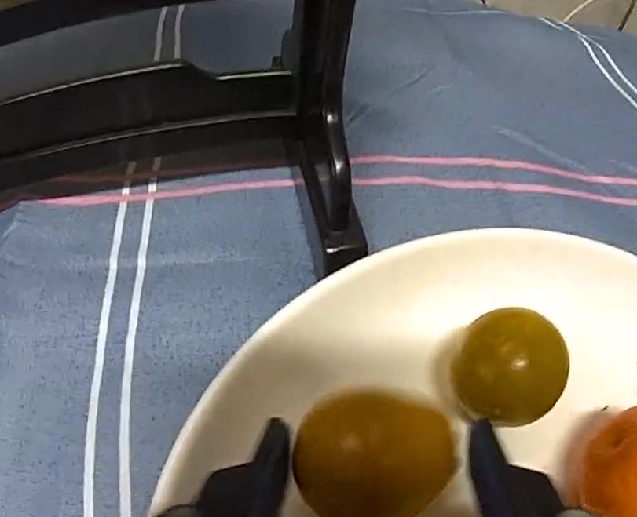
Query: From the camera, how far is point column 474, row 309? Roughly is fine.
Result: About 161 millimeters
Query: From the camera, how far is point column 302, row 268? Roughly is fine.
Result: About 195 millimeters
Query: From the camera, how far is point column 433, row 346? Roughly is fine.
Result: About 156 millimeters
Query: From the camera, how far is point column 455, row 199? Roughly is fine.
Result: About 209 millimeters
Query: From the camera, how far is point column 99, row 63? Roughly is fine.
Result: About 272 millimeters
